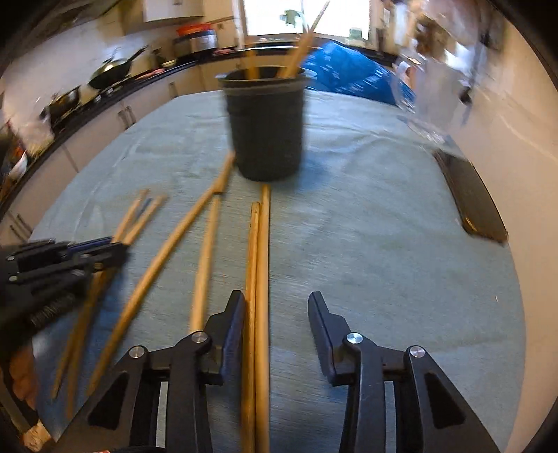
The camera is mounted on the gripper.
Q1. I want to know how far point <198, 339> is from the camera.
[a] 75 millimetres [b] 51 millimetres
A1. [a] 75 millimetres

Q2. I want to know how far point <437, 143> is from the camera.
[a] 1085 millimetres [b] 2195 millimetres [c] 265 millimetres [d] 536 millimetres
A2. [c] 265 millimetres

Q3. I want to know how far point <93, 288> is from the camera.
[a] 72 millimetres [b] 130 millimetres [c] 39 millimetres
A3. [b] 130 millimetres

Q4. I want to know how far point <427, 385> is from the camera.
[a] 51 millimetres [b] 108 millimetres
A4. [a] 51 millimetres

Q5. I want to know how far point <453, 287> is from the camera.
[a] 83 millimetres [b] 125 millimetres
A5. [b] 125 millimetres

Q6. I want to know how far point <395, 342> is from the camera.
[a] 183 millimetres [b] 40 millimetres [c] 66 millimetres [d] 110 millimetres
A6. [d] 110 millimetres

